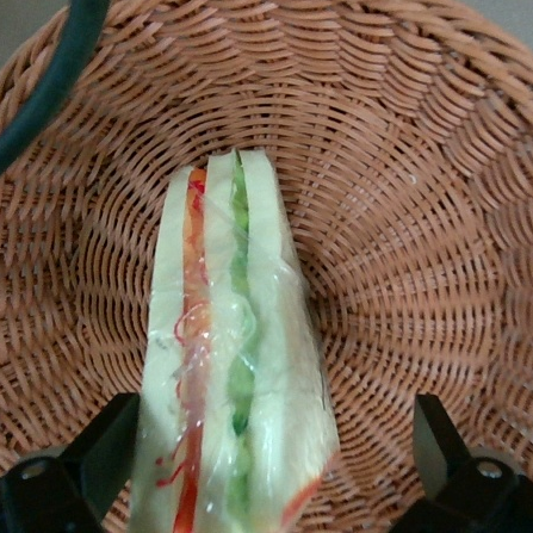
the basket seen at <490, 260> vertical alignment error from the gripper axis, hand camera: Up by 4 cm.
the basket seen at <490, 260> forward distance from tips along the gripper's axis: 5 cm.
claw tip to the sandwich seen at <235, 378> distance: 3 cm.
